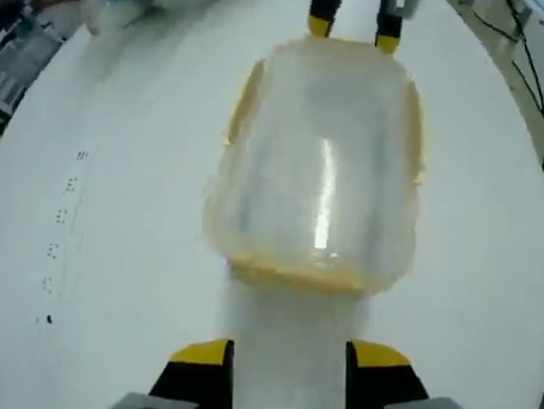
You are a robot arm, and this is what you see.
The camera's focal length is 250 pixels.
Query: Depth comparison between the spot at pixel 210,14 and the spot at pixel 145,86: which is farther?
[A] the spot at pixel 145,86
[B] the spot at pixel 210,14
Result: B
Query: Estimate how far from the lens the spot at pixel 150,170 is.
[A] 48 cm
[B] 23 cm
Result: B
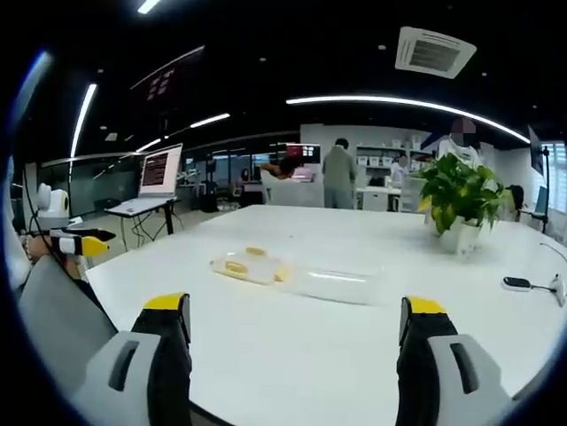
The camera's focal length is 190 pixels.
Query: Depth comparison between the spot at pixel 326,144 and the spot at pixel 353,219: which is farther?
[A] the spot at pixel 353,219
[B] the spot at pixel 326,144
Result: B
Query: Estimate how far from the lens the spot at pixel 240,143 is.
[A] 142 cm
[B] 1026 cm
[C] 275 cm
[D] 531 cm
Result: D
